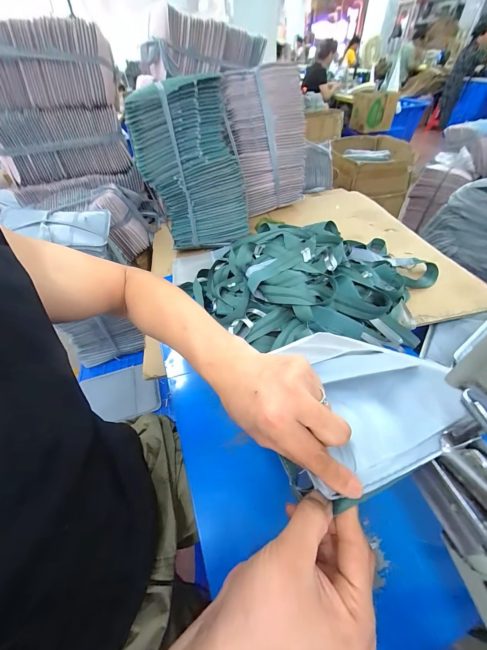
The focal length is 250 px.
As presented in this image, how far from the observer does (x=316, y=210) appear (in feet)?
3.617

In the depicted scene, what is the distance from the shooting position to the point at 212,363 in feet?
0.858

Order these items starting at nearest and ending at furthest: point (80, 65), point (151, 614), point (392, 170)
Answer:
point (151, 614), point (80, 65), point (392, 170)

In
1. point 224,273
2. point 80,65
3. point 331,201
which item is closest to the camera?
point 224,273

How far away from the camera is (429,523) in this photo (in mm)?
362

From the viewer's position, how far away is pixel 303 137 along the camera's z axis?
3.287 feet

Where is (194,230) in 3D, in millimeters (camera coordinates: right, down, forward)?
(-180, -350, 907)

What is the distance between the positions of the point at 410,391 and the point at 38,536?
36.4 cm

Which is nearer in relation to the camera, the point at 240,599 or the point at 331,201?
the point at 240,599

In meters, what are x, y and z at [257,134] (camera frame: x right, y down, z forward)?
(0.054, -0.721, 0.928)

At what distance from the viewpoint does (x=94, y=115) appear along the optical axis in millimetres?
934

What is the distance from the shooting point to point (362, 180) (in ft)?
4.706

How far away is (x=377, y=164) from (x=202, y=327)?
64.02 inches

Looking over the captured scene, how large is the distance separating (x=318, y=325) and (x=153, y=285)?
0.354 m

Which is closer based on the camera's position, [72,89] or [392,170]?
[72,89]

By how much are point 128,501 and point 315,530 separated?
275 millimetres

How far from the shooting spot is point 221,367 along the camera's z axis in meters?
0.257

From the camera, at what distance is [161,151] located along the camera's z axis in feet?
2.403

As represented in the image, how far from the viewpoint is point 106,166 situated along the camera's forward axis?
1038mm

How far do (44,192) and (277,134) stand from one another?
38.03 inches

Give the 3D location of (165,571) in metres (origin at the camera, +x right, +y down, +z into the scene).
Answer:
(-0.119, 0.377, 0.375)

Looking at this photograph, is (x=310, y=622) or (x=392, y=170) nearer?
(x=310, y=622)

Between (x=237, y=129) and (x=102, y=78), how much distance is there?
500mm
